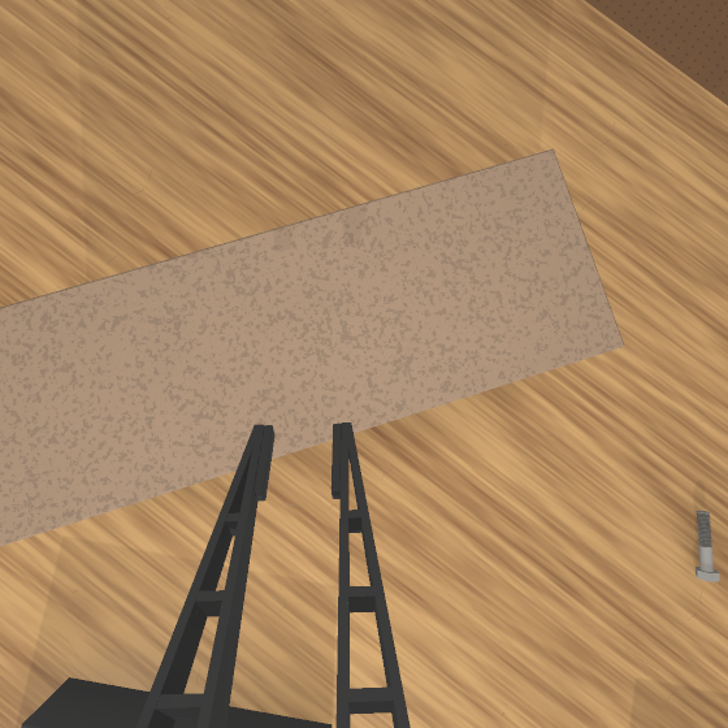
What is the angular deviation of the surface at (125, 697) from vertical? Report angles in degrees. Around 0 degrees.
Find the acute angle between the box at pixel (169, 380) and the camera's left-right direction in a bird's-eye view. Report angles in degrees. Around 17 degrees.
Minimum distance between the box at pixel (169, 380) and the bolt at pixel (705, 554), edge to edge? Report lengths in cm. Around 12.0 centimeters.
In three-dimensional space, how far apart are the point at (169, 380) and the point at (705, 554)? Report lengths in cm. Around 27.6 centimeters.
